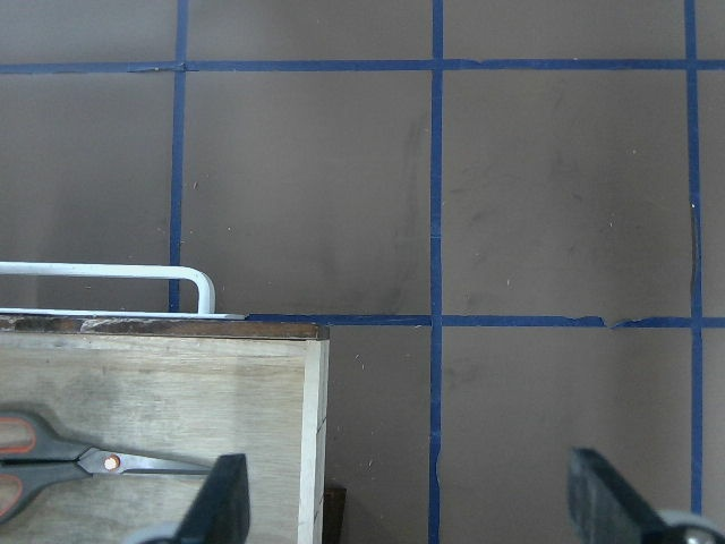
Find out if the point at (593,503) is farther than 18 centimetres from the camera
No
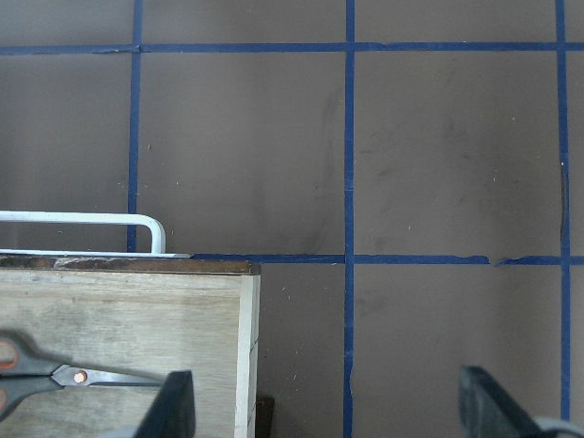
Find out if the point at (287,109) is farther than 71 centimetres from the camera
No
